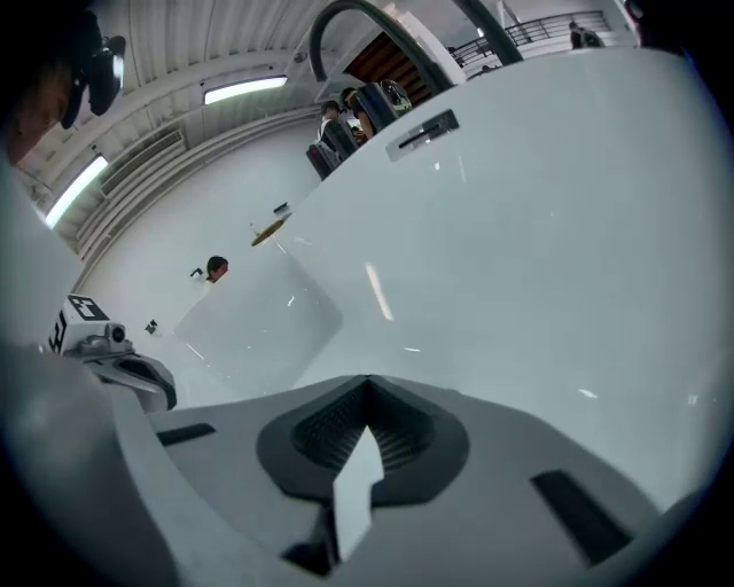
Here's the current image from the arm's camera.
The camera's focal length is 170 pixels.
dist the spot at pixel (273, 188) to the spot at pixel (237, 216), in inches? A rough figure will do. ~28 in.
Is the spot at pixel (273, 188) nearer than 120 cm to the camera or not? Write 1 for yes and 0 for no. 0
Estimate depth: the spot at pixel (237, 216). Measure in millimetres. ~2071 mm.
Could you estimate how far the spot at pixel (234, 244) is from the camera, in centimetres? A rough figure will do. ~209 cm.
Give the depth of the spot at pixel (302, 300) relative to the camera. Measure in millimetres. ~656 mm.
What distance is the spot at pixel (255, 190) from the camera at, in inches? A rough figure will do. ~86 in.
